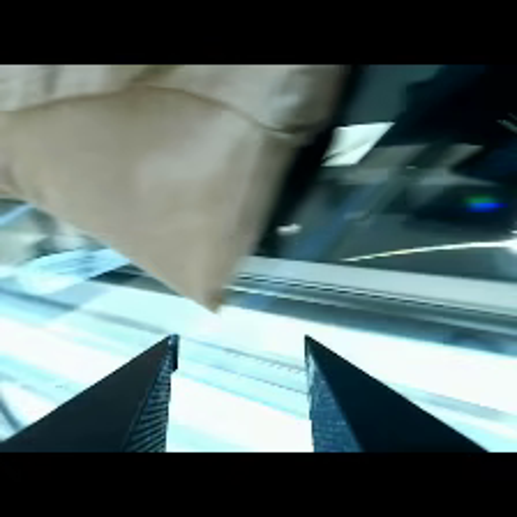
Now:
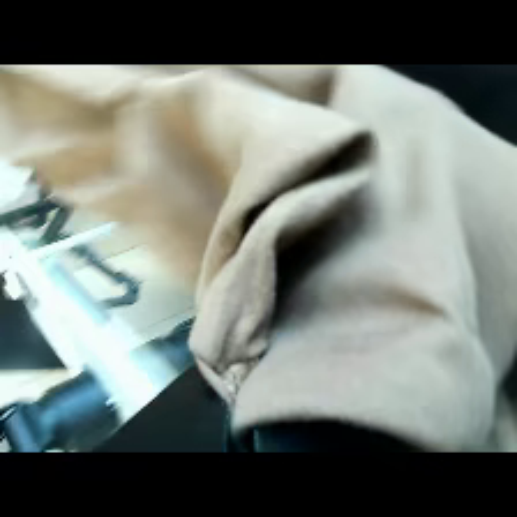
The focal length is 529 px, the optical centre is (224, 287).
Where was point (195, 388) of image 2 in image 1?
on the gripper
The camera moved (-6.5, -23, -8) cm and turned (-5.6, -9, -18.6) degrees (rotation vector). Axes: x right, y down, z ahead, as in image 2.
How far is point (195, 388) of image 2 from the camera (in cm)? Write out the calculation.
In image 1: it moves with the camera, so can't triangulate
Depth by eye ≈ 12.4 cm
